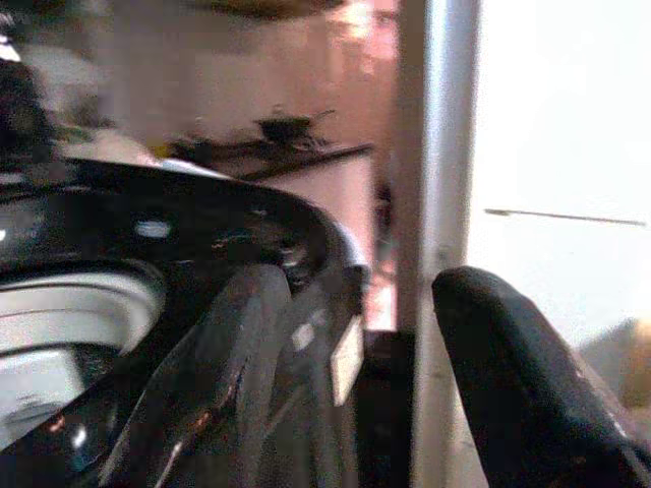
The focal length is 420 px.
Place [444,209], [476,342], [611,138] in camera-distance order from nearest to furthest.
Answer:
[476,342] < [611,138] < [444,209]

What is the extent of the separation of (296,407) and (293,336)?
49mm

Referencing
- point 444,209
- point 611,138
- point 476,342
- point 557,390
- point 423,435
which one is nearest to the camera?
point 557,390

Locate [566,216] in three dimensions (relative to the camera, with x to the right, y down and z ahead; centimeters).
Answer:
(20.9, -2.5, 36.3)

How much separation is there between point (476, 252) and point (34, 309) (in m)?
0.584

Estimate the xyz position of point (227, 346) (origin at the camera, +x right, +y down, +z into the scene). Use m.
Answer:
(-0.017, 0.017, 0.067)

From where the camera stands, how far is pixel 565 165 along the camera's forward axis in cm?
35.0

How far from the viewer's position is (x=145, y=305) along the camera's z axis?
45.2 centimetres

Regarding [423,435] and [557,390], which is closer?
[557,390]

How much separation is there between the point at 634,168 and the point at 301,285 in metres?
0.283

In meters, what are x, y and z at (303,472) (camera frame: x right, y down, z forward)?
(-0.020, 0.170, 0.305)

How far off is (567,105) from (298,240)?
0.250 metres

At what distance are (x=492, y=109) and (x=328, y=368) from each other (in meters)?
0.263

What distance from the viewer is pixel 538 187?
1.198ft

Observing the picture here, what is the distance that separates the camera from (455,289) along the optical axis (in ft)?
0.304

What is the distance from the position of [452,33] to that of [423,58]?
0.098 feet

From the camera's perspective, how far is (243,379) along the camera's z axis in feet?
0.212

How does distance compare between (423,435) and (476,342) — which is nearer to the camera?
(476,342)

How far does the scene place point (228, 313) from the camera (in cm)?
7.5

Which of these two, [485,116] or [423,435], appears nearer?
[485,116]

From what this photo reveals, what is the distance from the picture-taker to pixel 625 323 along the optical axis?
0.369m

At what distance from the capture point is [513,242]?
0.391 m

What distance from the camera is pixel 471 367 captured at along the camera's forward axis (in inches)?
3.25
